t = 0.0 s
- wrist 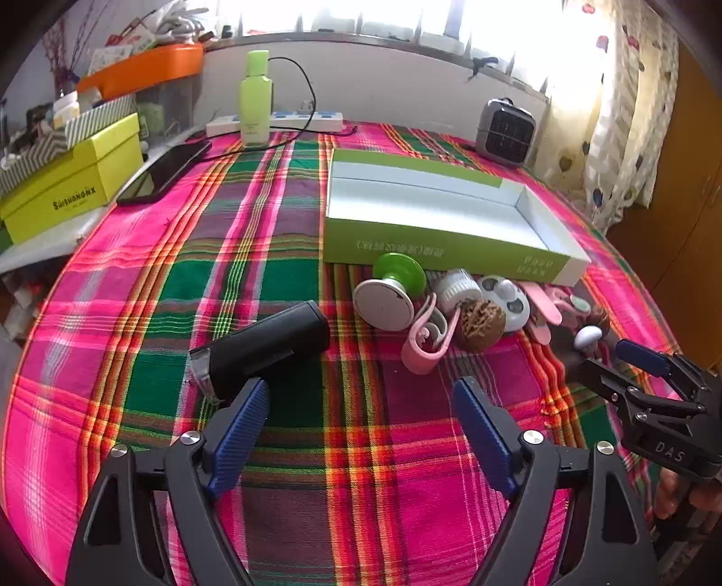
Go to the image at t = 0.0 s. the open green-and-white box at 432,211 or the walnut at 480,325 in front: the walnut
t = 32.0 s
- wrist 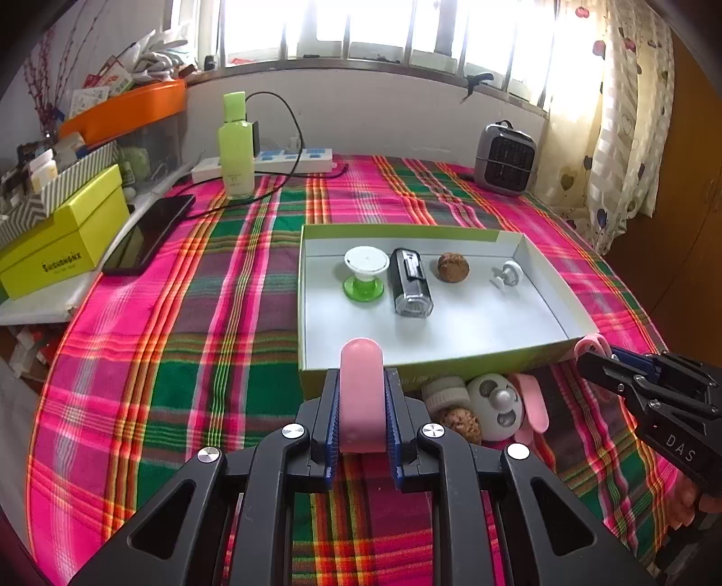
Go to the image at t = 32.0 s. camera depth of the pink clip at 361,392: 105 millimetres
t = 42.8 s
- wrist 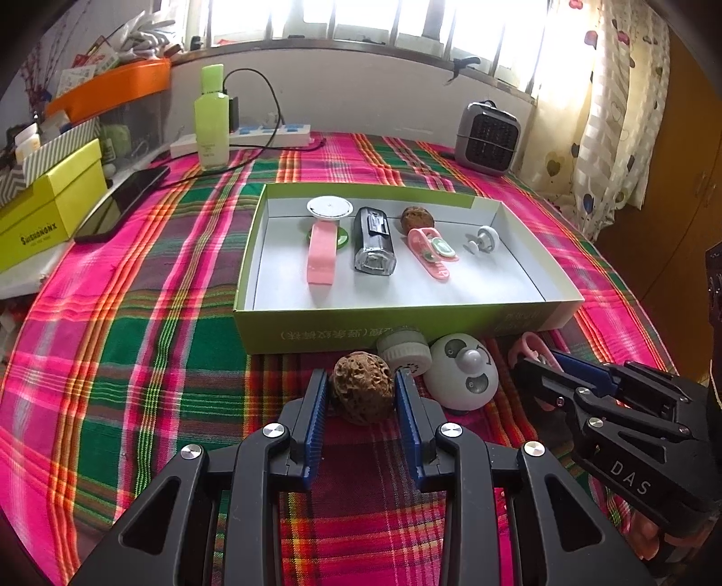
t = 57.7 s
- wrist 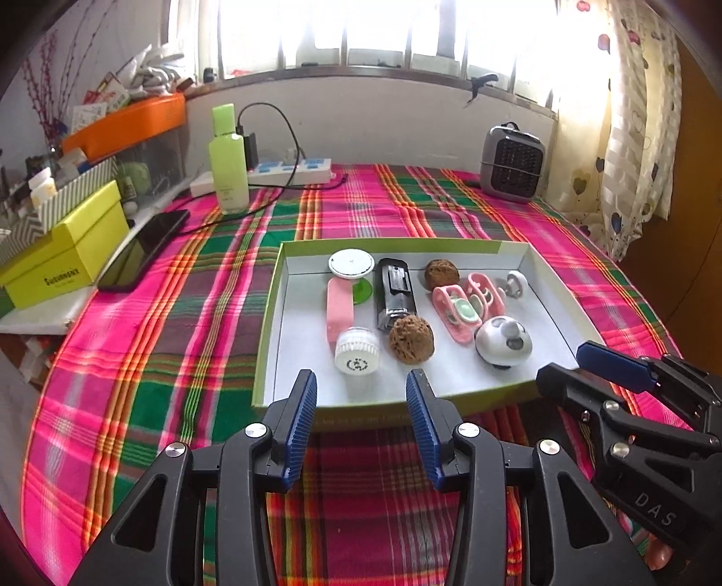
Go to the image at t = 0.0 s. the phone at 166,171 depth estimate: 257 millimetres
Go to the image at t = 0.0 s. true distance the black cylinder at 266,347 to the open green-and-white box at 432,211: 210 millimetres
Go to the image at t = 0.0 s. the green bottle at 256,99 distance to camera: 289 millimetres
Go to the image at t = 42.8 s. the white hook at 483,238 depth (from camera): 233 millimetres
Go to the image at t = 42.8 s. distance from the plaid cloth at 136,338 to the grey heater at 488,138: 557 millimetres
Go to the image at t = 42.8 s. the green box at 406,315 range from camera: 137 millimetres
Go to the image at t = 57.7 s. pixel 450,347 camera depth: 193 millimetres
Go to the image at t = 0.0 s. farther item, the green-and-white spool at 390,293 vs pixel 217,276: pixel 217,276
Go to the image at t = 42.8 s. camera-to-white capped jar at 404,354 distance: 131 millimetres
